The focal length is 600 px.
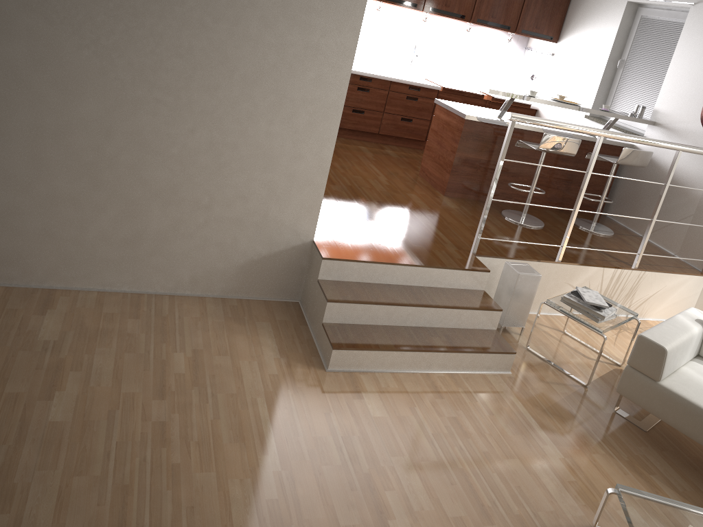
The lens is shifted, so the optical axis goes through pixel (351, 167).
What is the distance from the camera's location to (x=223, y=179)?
142 inches

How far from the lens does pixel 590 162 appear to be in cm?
439

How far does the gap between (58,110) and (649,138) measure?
398 centimetres

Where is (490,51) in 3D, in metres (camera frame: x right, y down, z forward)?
(1.81, -1.52, 7.84)

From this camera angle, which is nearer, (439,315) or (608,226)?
(439,315)

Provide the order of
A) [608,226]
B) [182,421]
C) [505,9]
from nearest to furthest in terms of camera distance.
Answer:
1. [182,421]
2. [608,226]
3. [505,9]

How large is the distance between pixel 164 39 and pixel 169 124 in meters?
0.48

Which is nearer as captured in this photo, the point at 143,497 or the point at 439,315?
the point at 143,497

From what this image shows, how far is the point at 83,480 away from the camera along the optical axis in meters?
2.32

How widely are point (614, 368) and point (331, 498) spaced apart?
8.13ft

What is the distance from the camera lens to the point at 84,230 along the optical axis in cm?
347

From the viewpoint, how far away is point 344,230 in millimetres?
4199

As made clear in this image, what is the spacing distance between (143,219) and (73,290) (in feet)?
1.94

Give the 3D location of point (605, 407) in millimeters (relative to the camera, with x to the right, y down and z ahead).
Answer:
(1530, 1452, 3626)

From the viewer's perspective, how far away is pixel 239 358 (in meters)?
3.28

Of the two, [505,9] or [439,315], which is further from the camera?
[505,9]

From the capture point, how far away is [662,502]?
257cm

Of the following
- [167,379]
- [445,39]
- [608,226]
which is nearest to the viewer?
[167,379]

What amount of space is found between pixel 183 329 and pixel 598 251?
345cm

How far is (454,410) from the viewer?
3273mm

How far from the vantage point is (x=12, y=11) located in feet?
9.92

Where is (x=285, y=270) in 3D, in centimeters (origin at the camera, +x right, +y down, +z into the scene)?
(-43, 68, 393)

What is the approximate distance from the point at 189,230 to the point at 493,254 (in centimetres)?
217
